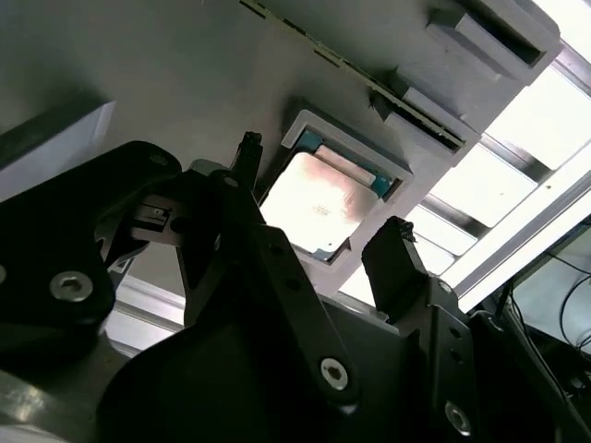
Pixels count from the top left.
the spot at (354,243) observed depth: 19.1 centimeters
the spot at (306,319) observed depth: 7.1 centimeters
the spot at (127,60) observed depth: 14.4 centimeters
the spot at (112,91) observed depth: 15.1 centimeters
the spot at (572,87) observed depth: 15.4 centimeters
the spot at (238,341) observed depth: 6.9 centimeters
